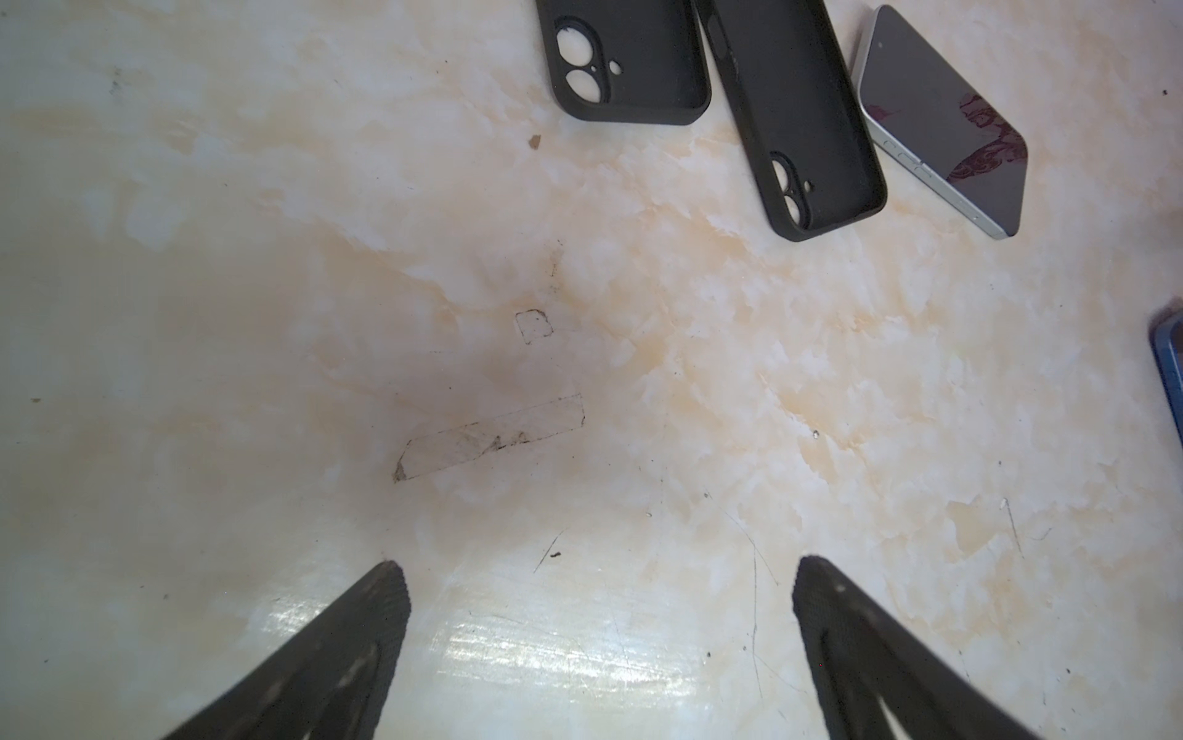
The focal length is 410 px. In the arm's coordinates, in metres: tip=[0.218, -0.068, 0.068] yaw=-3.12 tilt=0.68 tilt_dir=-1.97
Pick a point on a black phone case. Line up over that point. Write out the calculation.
Black phone case: pixel (642, 34)
Spot straight below the gripper: (541, 525)
Error right in the picture ≈ 0.039 m
Error up in the picture ≈ 0.194 m
Picture right, in the arm's axes = (cos(yaw), sin(yaw)) = (cos(-3.12), sin(-3.12)) = (-1.000, -0.022)
Picture up, in the arm's axes = (-sin(yaw), cos(yaw)) = (0.022, -1.000)
Move = error right × picture right + error up × picture up = 0.039 × (-1.000, -0.022) + 0.194 × (0.022, -1.000) = (-0.035, -0.195) m
New position = tip + move = (0.218, -0.068) + (-0.035, -0.195) = (0.183, -0.263) m
Distance to move = √((-0.035)² + (-0.195)²) = 0.198 m
Lined up before moving (within 0.02 m)? 0.198 ≥ 0.02, so no
